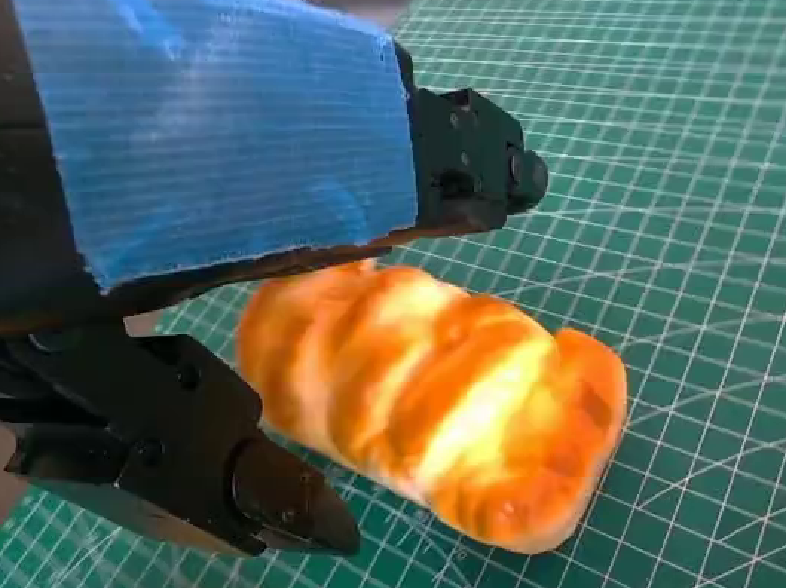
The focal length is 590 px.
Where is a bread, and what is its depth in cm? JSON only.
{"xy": [430, 386], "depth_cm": 14.7}
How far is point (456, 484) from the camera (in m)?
0.140
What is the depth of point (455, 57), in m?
0.276
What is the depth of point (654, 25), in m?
0.242
